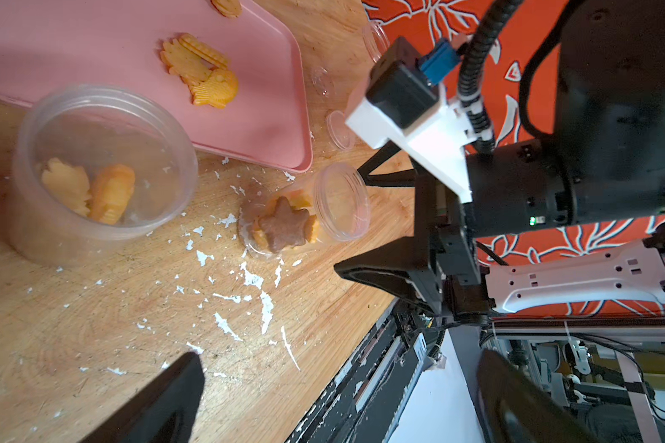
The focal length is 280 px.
which direction should the robot hand go, and how much, to face the pink tray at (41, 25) straight on
a: left 221 millimeters, down 104 millimeters
b: right 221 millimeters, down 104 millimeters
c: right 221 millimeters, up 104 millimeters
d: left 221 millimeters, up 104 millimeters

d

How far in front of the end effector tip, along its axis, is the pink tray?
a: 320 millimeters
b: 103 millimeters
c: 182 millimeters

c

